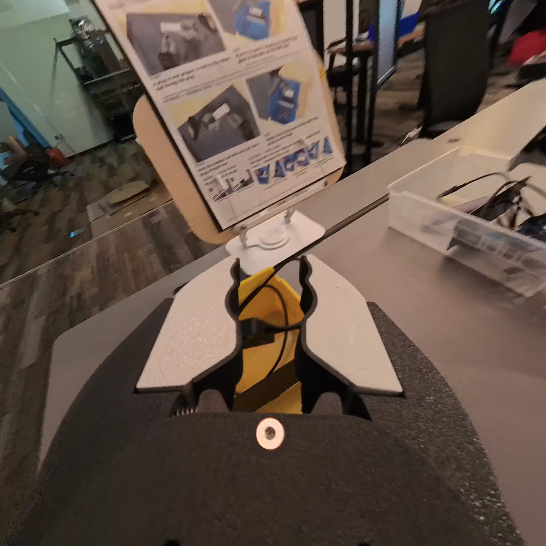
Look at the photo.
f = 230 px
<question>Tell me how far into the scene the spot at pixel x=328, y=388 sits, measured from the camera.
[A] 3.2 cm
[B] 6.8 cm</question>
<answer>B</answer>
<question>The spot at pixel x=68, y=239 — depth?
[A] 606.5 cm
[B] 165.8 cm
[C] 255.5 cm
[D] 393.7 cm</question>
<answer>C</answer>
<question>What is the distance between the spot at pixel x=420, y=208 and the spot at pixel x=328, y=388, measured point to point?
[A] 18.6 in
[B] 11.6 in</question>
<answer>A</answer>
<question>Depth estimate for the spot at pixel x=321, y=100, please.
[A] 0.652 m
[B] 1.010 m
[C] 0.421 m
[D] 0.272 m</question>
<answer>C</answer>
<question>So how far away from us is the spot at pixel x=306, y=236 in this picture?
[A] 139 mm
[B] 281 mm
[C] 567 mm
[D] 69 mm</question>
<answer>C</answer>
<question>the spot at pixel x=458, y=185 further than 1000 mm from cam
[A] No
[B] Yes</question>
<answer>A</answer>
